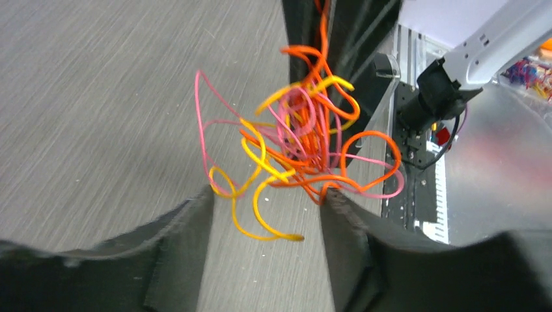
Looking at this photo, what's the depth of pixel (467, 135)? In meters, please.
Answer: 0.608 m
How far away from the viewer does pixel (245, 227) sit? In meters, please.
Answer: 0.396 m
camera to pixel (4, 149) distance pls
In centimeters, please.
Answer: 35.6 cm
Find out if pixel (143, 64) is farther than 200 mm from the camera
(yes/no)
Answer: yes
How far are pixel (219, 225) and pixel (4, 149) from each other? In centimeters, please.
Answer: 28.9 cm
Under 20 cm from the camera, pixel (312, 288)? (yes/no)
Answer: no
